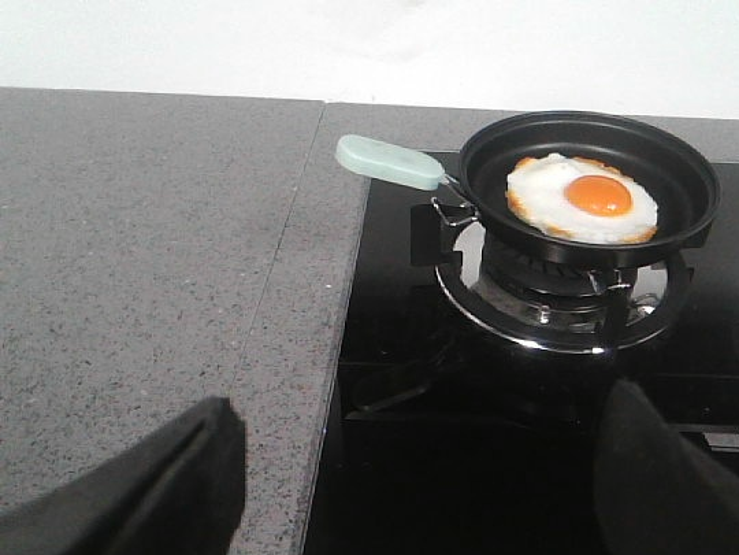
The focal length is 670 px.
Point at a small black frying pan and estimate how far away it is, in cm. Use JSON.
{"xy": [600, 134], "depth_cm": 48.5}
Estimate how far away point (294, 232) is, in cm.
52.2
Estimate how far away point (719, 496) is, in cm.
8.4
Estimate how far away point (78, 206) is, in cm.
53.7
